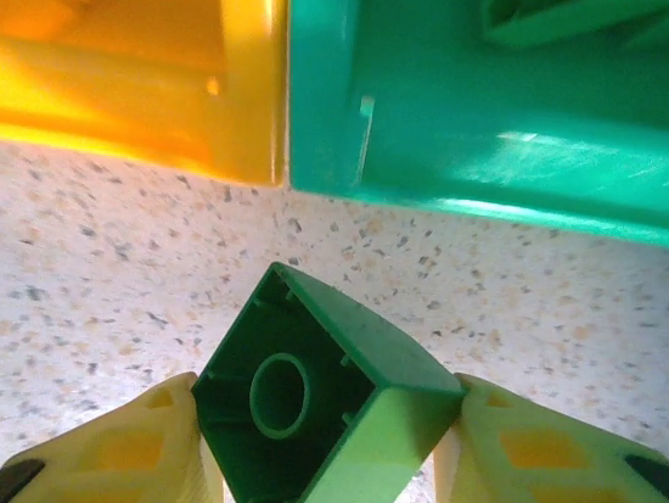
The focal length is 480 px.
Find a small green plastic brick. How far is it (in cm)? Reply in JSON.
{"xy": [324, 406], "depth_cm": 8.2}
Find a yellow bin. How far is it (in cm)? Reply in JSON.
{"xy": [88, 67], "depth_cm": 9.5}
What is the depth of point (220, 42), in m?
0.135
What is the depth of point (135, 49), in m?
0.138
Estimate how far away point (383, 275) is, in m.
0.139
